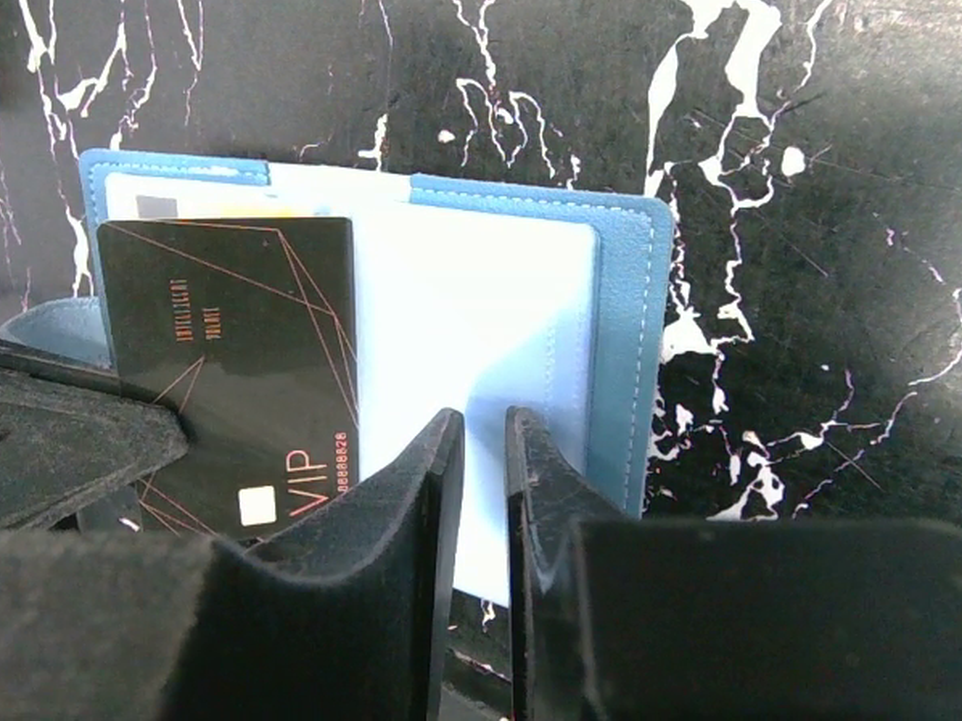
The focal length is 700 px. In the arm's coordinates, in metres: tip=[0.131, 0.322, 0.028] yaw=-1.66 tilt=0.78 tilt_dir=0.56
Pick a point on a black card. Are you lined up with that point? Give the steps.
Black card: at (229, 290)
Spot straight below the gripper: (502, 410)
Gap right in the picture: about -0.062 m
Gap up in the picture: about 0.025 m
Picture right, in the arm's axes = (cos(yaw), sin(yaw)) = (cos(-1.66), sin(-1.66)) = (-0.089, -0.996)
Picture up, in the arm's axes = (-sin(yaw), cos(yaw)) = (0.996, -0.089)
Move = gap right * picture right + gap up * picture up = -0.062 * (-0.089, -0.996) + 0.025 * (0.996, -0.089) = (0.030, 0.060) m
New position = tip + move = (0.131, 0.322) + (0.030, 0.060) = (0.161, 0.382) m
Length of the move = sqrt(0.030^2 + 0.060^2) = 0.067 m
Lined up (within 0.02 m)? 0.067 >= 0.02, so no
